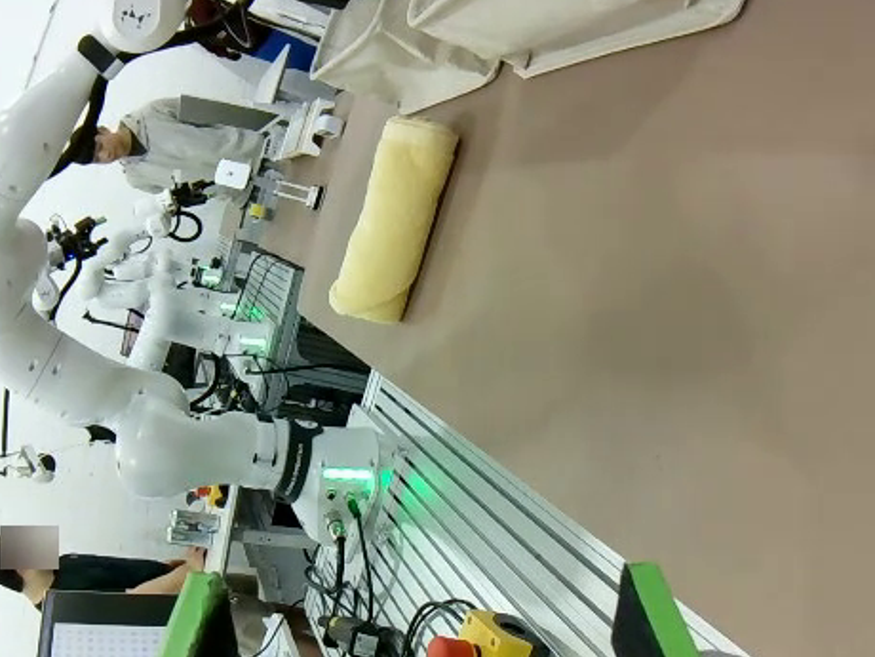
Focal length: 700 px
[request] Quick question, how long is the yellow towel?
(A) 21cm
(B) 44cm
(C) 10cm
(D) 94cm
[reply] (A)
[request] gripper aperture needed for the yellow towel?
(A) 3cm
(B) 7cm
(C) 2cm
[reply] (B)
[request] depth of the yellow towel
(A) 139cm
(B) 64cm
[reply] (B)
